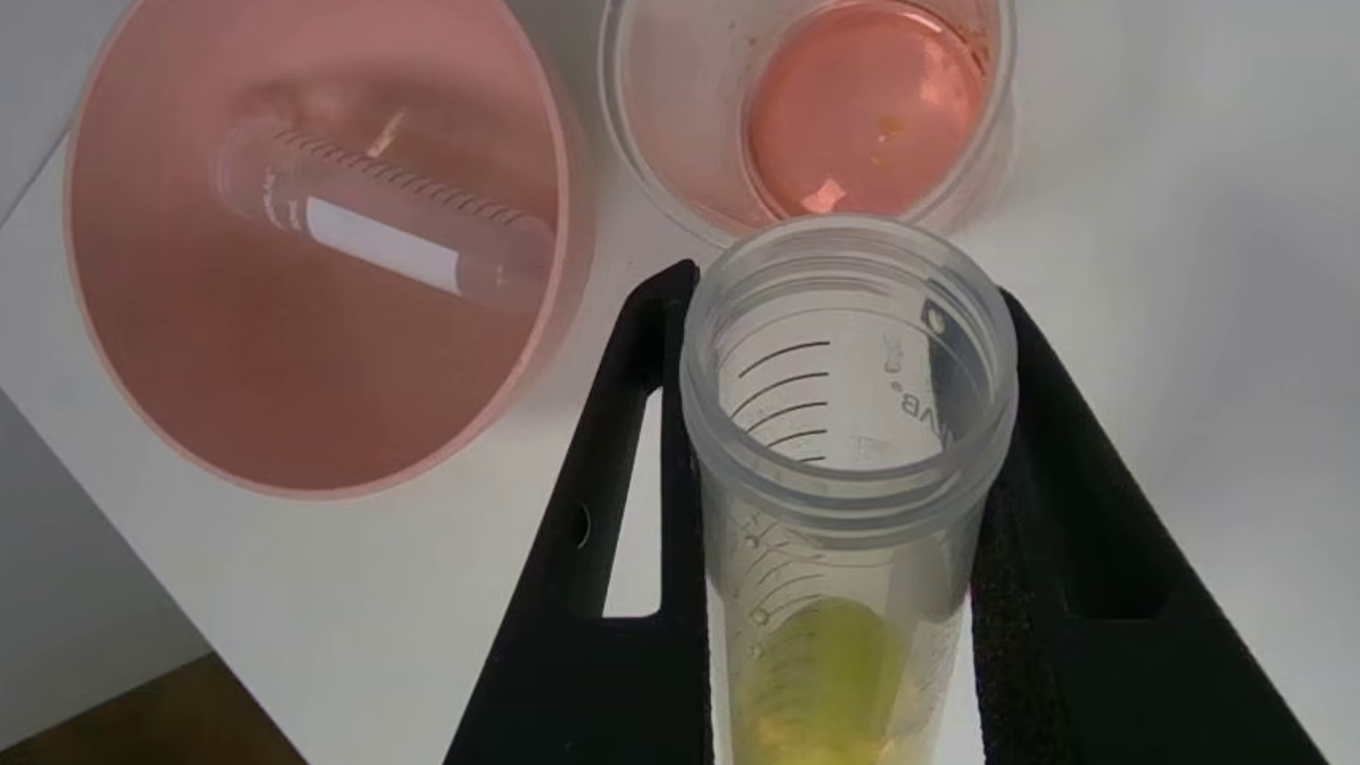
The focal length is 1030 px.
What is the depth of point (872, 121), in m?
0.299
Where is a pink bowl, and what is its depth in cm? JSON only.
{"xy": [314, 372], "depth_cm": 31.6}
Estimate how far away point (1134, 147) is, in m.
0.283
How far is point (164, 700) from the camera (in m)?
1.285
